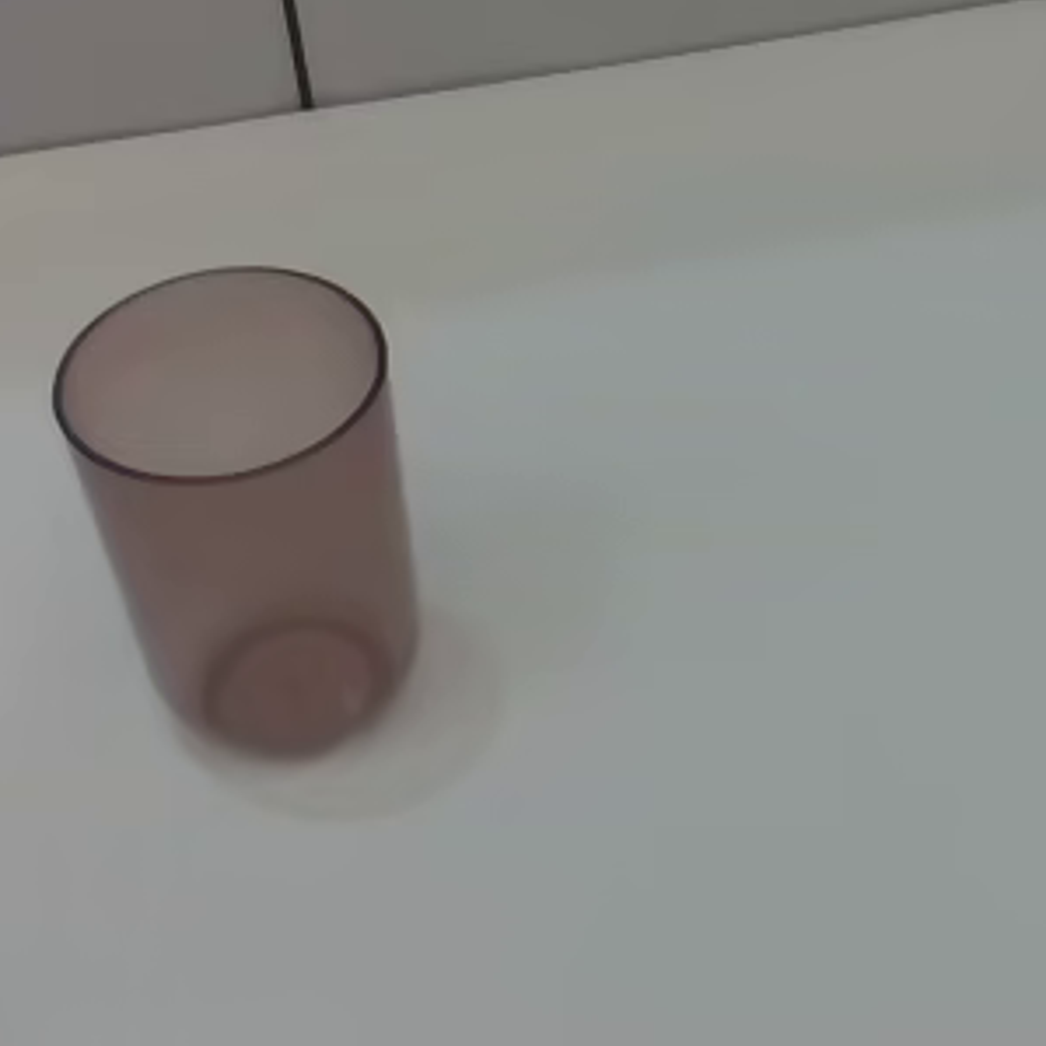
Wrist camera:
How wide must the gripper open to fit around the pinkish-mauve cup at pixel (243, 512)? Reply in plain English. About 0.063 metres across.
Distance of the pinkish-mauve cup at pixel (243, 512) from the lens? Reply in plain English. It's about 0.428 metres away.
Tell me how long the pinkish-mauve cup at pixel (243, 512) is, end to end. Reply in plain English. I'd put the pinkish-mauve cup at pixel (243, 512) at 0.110 metres.
